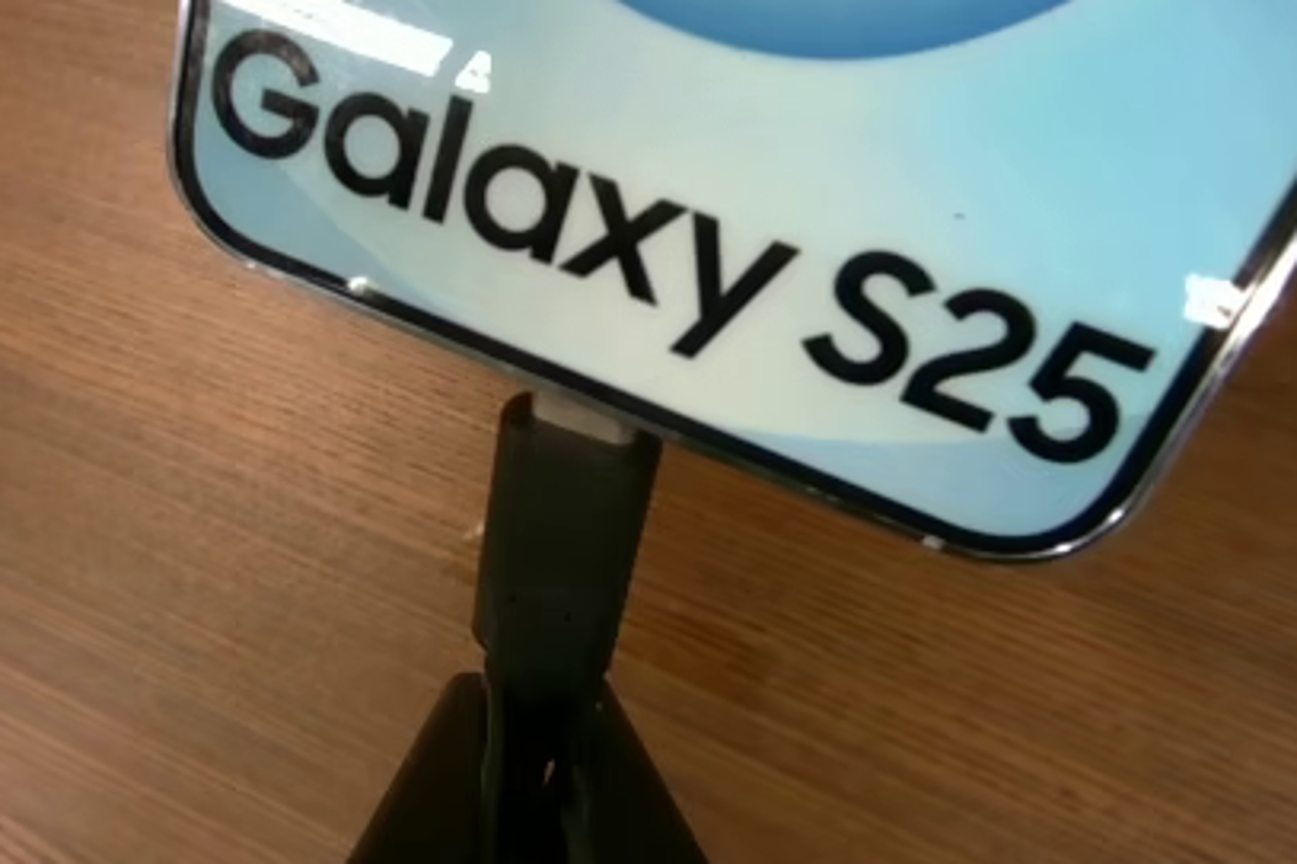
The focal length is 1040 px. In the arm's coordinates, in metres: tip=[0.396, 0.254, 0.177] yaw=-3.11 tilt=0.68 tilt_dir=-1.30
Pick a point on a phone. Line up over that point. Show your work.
Phone: at (814, 100)
Spot straight below the gripper: (668, 633)
Gap right in the image ≈ 0.025 m
Gap up in the image ≈ 0.039 m
Image right, in the arm's axes = (cos(yaw), sin(yaw)) = (cos(-3.11), sin(-3.11)) = (-1.000, -0.032)
Image up, in the arm's axes = (-sin(yaw), cos(yaw)) = (0.032, -1.000)
Move = gap right · image right + gap up · image up = 0.025 · (-1.000, -0.032) + 0.039 · (0.032, -1.000) = (-0.024, -0.040) m
Target = tip + move = (0.396, 0.254) + (-0.024, -0.040) = (0.372, 0.214) m
Length of the move = √((-0.024)² + (-0.040)²) = 0.047 m
Lined up to begin with (within 0.02 m)? 0.047 ≥ 0.02, so no
